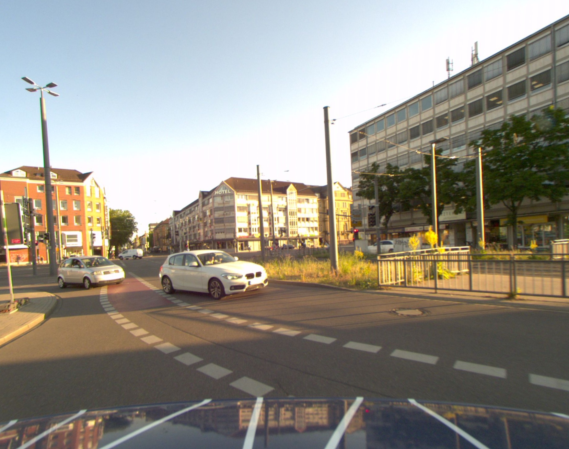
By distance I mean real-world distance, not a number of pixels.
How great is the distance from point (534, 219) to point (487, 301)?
93.5ft

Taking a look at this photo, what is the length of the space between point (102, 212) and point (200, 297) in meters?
68.2

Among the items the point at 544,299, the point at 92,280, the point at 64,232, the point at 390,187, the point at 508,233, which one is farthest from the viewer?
the point at 64,232

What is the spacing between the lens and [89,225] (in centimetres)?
6127

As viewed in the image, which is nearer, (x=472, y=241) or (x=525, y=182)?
(x=525, y=182)

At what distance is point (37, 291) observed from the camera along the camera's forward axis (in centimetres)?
1335

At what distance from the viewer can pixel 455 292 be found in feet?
23.1

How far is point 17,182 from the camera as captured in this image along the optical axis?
176ft

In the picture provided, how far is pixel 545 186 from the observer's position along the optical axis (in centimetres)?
2660

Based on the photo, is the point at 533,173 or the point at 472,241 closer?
the point at 533,173

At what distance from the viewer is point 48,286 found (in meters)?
15.1

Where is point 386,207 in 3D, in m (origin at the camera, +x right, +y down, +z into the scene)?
(12.68, -1.93, 38.80)

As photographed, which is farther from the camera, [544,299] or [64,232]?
[64,232]

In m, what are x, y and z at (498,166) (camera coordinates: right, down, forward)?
(19.92, -5.22, 30.17)

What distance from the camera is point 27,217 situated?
1261 centimetres

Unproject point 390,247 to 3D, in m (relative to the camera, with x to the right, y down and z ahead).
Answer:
(9.04, 2.08, 26.22)

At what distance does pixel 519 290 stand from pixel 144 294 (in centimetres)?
1158

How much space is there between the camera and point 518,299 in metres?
6.39

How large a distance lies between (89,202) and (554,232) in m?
77.5

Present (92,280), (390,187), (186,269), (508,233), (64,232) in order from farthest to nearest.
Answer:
(64,232)
(390,187)
(508,233)
(92,280)
(186,269)

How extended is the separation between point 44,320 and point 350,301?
8110mm

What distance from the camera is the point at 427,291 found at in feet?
24.2

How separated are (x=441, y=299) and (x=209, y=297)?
588cm
